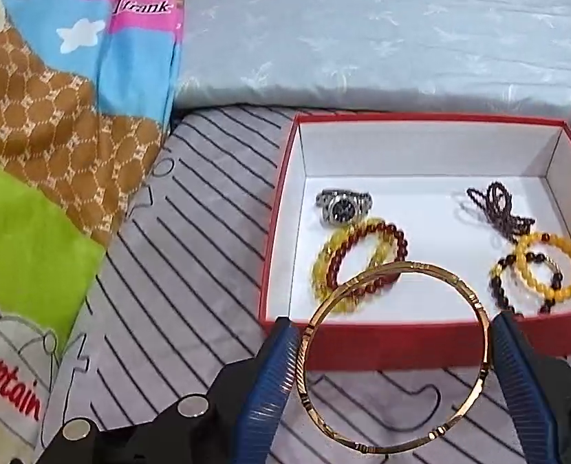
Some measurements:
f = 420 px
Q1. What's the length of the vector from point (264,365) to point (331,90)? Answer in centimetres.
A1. Just about 35.9 cm.

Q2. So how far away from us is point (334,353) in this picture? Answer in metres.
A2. Looks like 0.231 m.

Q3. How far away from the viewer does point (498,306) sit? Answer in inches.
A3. It's roughly 10.2 in from the lens.

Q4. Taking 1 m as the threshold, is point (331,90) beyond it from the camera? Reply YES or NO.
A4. NO

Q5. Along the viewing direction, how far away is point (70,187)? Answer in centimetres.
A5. Point (70,187) sits about 39.5 cm away.

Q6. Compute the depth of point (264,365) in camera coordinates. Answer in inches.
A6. Its depth is about 3.9 in.

